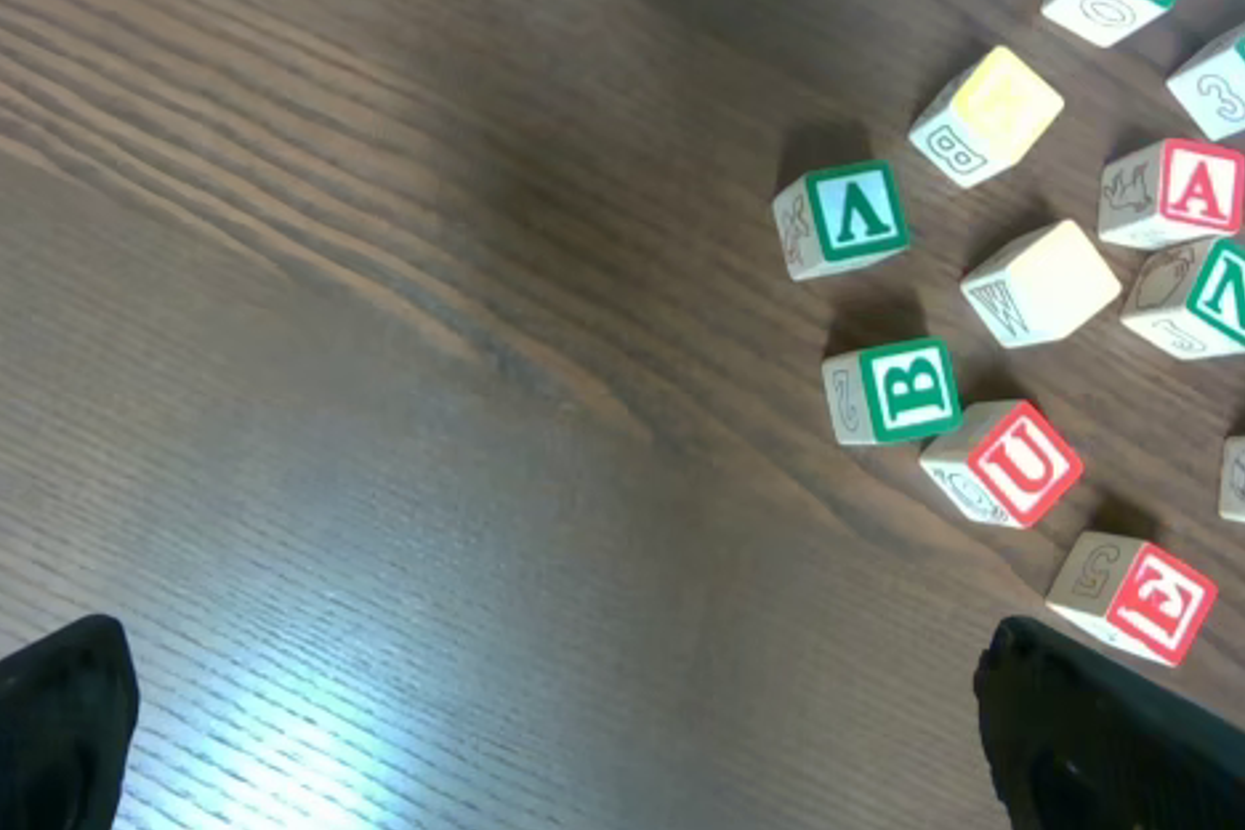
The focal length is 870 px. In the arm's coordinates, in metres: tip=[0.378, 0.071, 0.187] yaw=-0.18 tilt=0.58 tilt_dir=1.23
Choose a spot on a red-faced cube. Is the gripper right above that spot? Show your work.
Red-faced cube: at (1171, 192)
Spot straight below the gripper: (485, 533)
Offset right in the picture ≈ 0.225 m
Offset up in the picture ≈ 0.113 m
Picture right, in the arm's axes = (cos(yaw), sin(yaw)) = (cos(-0.18), sin(-0.18)) = (0.984, -0.179)
Picture up, in the arm's axes = (-sin(yaw), cos(yaw)) = (0.179, 0.984)
Move = offset right · picture right + offset up · picture up = 0.225 · (0.984, -0.179) + 0.113 · (0.179, 0.984) = (0.242, 0.071) m
Goal = tip + move = (0.378, 0.071) + (0.242, 0.071) = (0.620, 0.142) m
Length of the move = √(0.242² + 0.071²) = 0.252 m
Lined up (within 0.02 m)? 0.252 ≥ 0.02, so no
